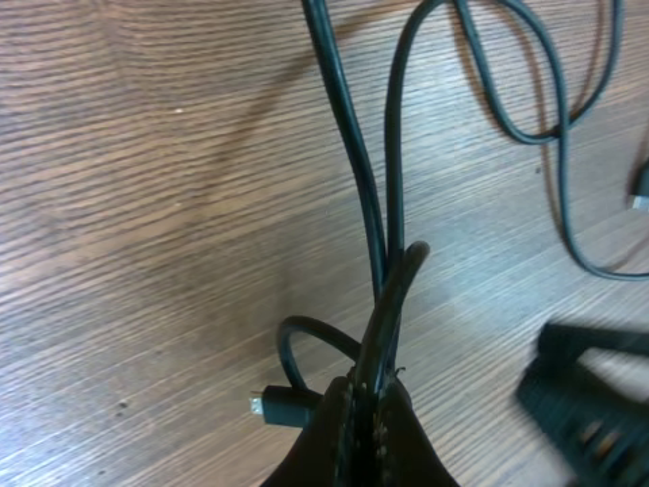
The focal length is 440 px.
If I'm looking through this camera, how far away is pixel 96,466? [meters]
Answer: 0.176 m.
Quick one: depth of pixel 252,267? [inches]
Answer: 7.3 in.
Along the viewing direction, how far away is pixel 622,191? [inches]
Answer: 11.9 in.
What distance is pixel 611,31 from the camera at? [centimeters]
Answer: 25.3 cm.
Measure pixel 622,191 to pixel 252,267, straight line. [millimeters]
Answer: 282 mm.
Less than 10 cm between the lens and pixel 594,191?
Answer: No.
